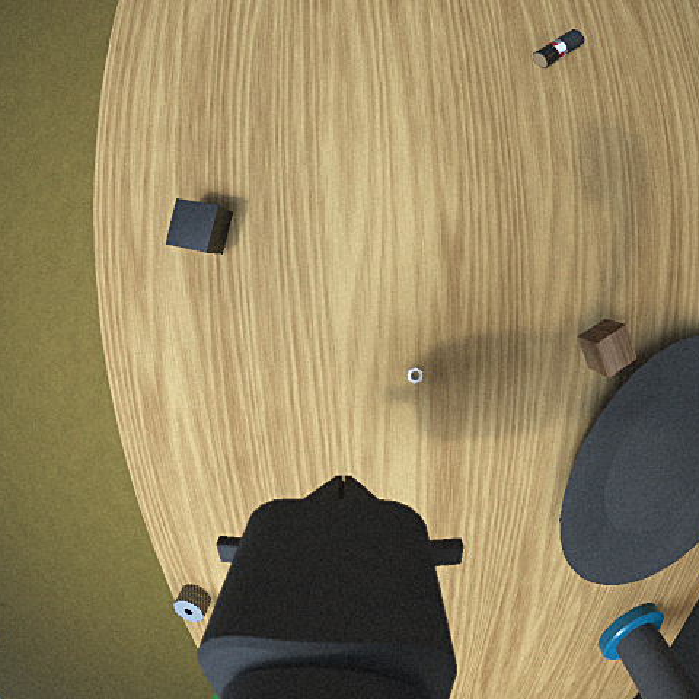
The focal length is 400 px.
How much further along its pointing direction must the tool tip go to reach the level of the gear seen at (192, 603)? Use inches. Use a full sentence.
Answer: Along the gripper's pointing direction, the gear seen at (192, 603) lies ahead of the fingertips by 2.4 inches.
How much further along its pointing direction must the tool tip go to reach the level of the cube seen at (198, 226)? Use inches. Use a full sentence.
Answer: Along the gripper's pointing direction, the cube seen at (198, 226) lies ahead of the fingertips by 2.5 inches.
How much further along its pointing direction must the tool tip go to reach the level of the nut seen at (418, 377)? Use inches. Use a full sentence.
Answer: Along the gripper's pointing direction, the nut seen at (418, 377) lies ahead of the fingertips by 3.4 inches.
